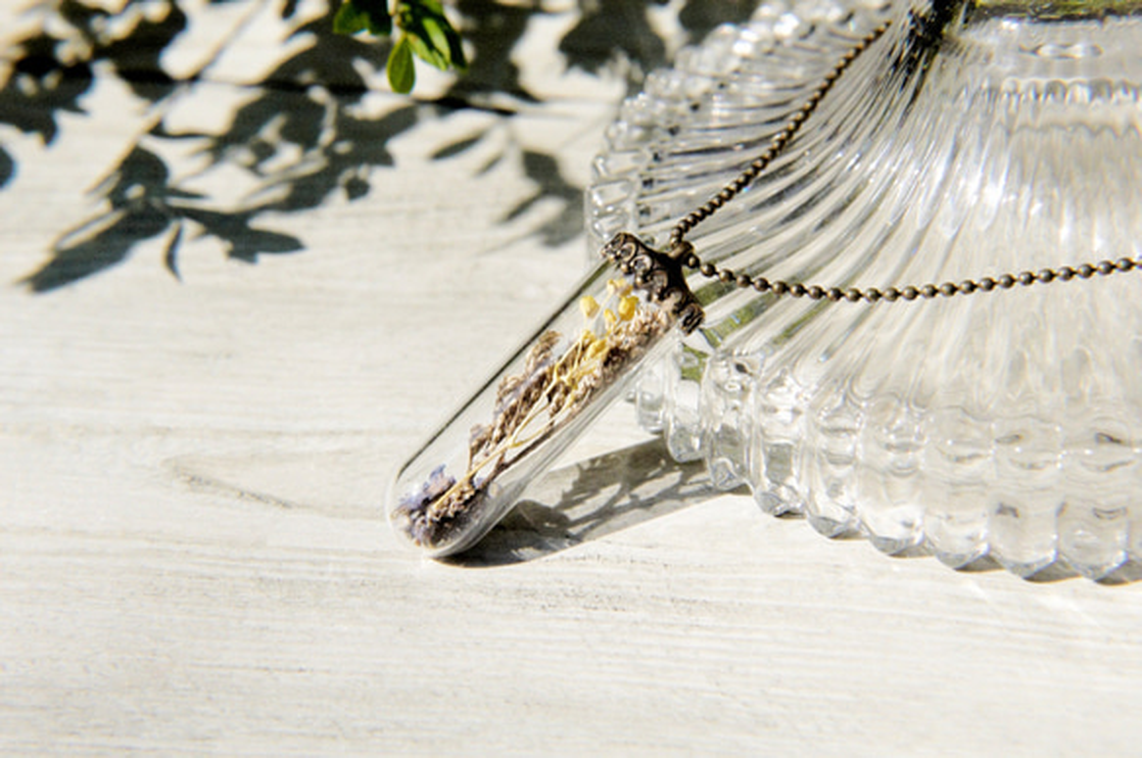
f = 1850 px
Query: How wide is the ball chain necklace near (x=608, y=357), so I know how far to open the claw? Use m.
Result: about 0.013 m
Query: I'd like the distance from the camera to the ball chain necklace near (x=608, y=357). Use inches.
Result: about 9.0 in
